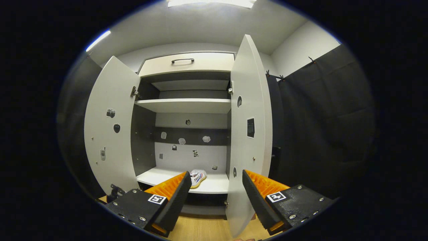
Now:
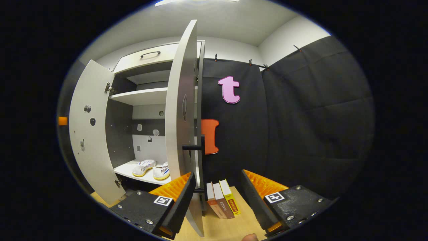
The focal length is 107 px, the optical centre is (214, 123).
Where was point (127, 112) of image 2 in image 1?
[149, 119]
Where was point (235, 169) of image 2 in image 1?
hidden
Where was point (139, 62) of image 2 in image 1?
[170, 67]
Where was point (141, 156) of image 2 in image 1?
[164, 164]
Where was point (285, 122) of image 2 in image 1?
[300, 131]
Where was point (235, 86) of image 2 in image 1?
hidden
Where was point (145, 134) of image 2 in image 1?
[170, 142]
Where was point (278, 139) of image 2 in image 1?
[293, 147]
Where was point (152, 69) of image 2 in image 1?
[183, 77]
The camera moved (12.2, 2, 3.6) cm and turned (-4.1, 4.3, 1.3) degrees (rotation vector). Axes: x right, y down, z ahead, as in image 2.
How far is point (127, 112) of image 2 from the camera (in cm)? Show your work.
Same point in image 1: (149, 119)
Lens distortion: too large to triangulate
Depth ~ 53.3 cm
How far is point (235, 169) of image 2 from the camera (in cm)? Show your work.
Same point in image 1: hidden, so can't triangulate
Depth ~ 79.0 cm
